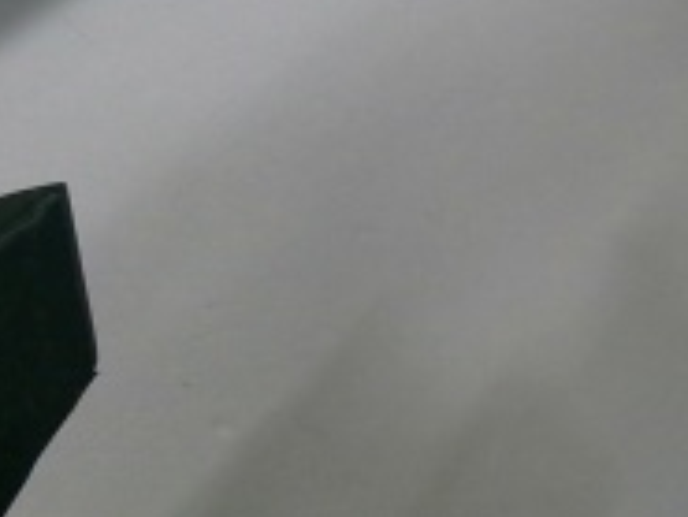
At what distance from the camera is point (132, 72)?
6.88 inches

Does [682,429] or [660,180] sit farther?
[660,180]

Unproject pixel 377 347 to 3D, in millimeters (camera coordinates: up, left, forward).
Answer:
(-15, -6, 138)

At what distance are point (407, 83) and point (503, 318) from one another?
5.6 cm

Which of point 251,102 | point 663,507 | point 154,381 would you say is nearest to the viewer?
point 663,507

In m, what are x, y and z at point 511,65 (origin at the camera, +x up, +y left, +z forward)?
(0.040, -0.035, 0.164)

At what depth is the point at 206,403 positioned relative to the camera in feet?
0.449

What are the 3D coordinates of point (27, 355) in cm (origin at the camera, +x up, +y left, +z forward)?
(-1.0, 3.1, 8.3)

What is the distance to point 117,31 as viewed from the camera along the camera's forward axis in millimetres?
181

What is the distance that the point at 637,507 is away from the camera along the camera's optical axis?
0.395ft

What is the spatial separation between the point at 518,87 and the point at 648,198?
0.116ft

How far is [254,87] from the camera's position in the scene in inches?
6.65

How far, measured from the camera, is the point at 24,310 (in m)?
0.083

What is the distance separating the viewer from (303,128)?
6.40 inches

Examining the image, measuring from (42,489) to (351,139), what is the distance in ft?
0.271

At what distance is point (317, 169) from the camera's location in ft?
0.516

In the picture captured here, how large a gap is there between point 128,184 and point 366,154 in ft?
0.153

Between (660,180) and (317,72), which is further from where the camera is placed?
(317,72)

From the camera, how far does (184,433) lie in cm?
13.5

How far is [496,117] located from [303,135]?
39mm

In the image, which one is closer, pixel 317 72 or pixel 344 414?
pixel 344 414

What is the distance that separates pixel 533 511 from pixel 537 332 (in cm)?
3.0

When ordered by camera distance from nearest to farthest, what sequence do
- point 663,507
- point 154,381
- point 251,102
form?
point 663,507 < point 154,381 < point 251,102
